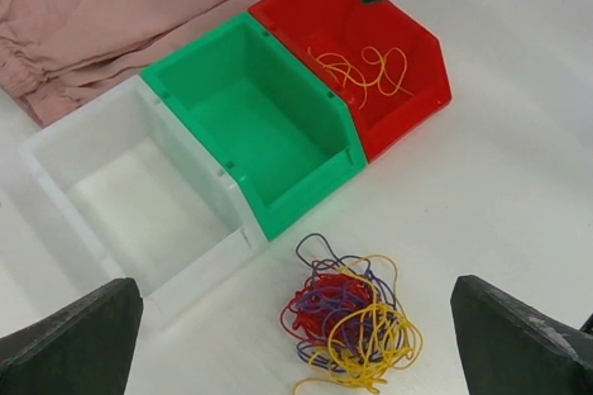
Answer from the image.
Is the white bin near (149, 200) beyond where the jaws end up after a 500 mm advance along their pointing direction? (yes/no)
No.
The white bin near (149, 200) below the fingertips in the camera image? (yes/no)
No.
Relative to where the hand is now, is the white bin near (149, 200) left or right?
Left.
